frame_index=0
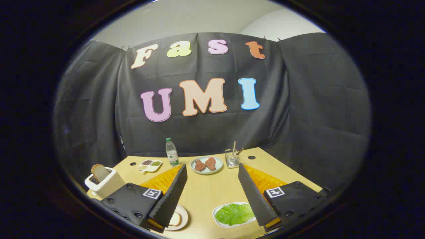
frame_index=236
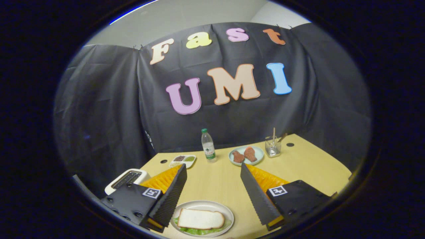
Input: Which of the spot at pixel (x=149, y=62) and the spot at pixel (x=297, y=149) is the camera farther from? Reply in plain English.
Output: That's the spot at pixel (x=149, y=62).
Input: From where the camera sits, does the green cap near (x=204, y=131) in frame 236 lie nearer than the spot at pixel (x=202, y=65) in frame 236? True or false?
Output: true
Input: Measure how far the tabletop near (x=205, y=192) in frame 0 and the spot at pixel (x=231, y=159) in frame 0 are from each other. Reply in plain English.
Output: Looks like 12.0 in.
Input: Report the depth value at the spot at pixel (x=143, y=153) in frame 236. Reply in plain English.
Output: It's about 33.2 in away.
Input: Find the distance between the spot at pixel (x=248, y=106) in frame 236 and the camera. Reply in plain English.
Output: I'd say 33.0 in.
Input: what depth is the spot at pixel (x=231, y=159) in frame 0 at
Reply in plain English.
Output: It's roughly 26.0 in from the lens.
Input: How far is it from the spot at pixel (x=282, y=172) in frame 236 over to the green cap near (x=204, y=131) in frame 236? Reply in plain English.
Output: Estimated: 19.5 in.
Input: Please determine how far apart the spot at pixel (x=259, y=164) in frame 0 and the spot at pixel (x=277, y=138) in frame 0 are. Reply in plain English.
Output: Estimated: 20.5 in.
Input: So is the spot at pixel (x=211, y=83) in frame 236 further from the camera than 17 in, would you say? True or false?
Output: true
